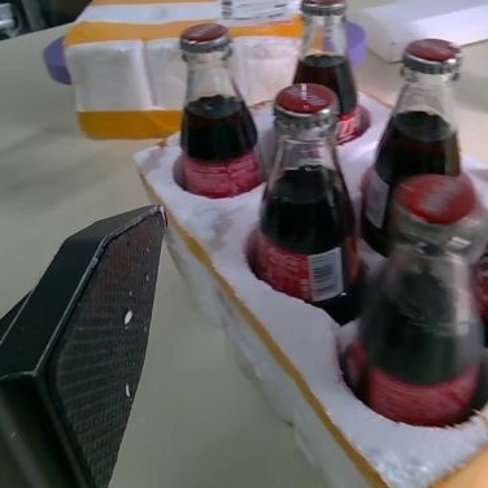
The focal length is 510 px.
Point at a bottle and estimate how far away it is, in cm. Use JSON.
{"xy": [418, 144], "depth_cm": 26.4}
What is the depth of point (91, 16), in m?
0.542
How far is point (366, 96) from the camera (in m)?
0.370
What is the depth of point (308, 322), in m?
0.230
